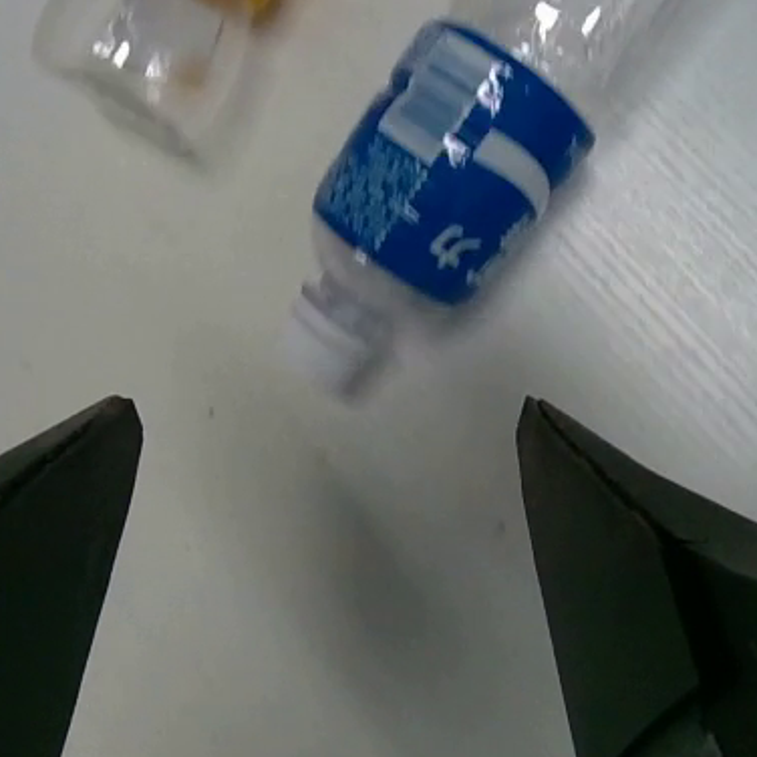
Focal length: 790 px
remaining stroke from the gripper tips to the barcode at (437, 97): 10.7 cm
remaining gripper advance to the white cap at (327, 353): 7.0 cm
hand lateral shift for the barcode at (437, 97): 2.7 cm right
